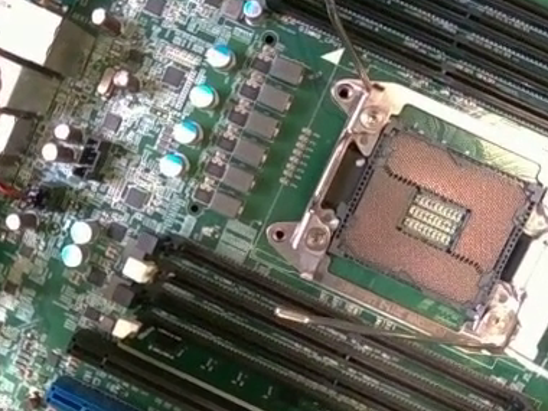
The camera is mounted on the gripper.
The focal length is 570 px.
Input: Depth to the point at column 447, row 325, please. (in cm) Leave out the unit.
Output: 20.4
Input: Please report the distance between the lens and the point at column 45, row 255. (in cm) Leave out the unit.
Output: 21.5
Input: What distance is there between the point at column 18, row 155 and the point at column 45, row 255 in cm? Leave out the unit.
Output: 3.9
